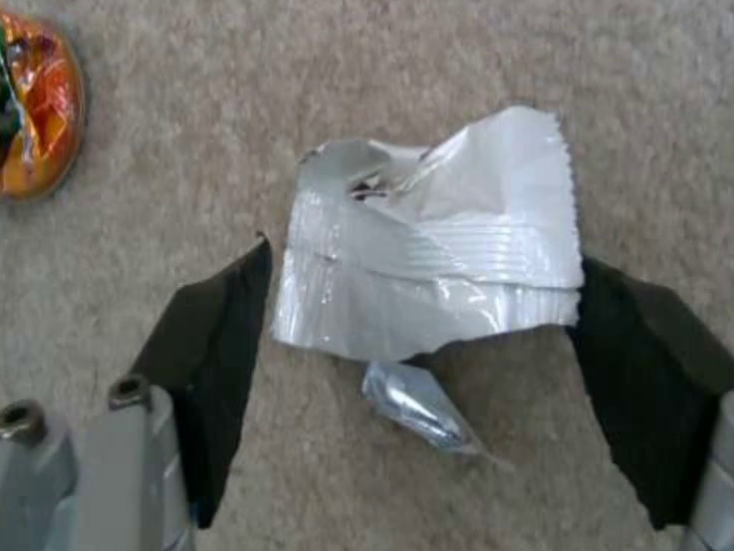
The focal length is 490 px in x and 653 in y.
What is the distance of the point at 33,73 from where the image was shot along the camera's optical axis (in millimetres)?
160

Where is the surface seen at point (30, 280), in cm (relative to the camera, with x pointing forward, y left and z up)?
(17.9, 12.6, -0.1)

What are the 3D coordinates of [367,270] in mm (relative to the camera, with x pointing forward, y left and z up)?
(134, 0, 1)

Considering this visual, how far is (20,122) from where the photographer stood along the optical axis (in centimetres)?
16.1

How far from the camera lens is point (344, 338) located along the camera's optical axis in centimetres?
13.8

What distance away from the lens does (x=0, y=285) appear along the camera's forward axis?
0.18 m

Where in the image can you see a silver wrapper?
[431, 249]

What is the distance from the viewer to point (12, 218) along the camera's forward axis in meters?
0.18

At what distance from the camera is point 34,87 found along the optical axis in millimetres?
160

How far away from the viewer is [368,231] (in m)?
0.13

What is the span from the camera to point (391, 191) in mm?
138
